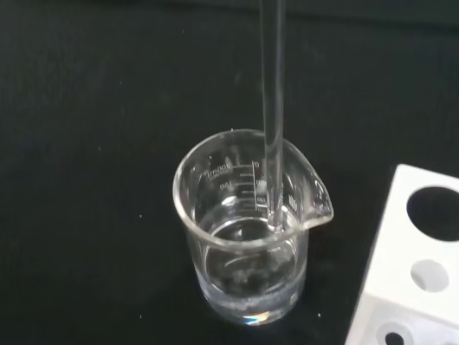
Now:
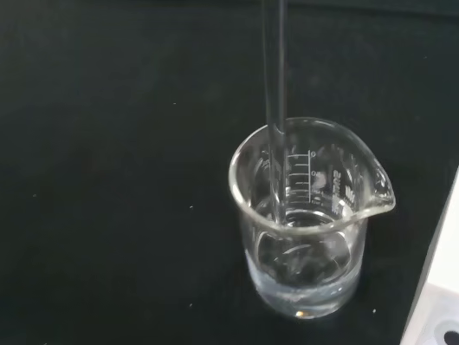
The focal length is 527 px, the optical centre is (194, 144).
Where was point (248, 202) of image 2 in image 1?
[191, 215]
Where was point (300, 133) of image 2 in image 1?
[242, 145]
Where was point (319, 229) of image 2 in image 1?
[262, 242]
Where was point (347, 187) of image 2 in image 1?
[290, 196]
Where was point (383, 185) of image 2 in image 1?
[320, 197]
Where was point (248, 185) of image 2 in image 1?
[192, 197]
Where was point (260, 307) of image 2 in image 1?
[209, 316]
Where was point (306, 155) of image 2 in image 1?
[249, 166]
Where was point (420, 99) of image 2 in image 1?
[361, 102]
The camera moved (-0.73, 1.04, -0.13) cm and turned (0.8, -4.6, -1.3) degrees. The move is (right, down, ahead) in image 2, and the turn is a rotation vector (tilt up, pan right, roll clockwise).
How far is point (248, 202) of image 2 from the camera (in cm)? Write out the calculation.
In image 1: (191, 215)
Lens distortion: small
With the camera's turn undone = (191, 215) rotated by (-0.8, 4.6, 1.3) degrees = (232, 223)
Disparity in y = 223 - 202 = 21 px
Pixels from centre = 223 - 144 = 79 px
Depth = (focal length * move down - pixels from centre * move ahead) / disparity = (527 * 1.04 - 79 * (-0.13)) / 21 = (548.08 - (-10.27)) / 21 = 558.35 / 21 = 26.6 cm
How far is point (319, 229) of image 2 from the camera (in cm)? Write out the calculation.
In image 1: (262, 242)
Lens distortion: small
With the camera's turn undone = (262, 242) rotated by (-0.8, 4.6, 1.3) degrees = (303, 253)
Disparity in y = 253 - 229 = 24 px
Pixels from centre = 253 - 144 = 109 px
Depth = (focal length * move down - pixels from centre * move ahead) / disparity = (527 * 1.04 - 109 * (-0.13)) / 24 = (548.08 - (-14.17)) / 24 = 562.25 / 24 = 23.4 cm
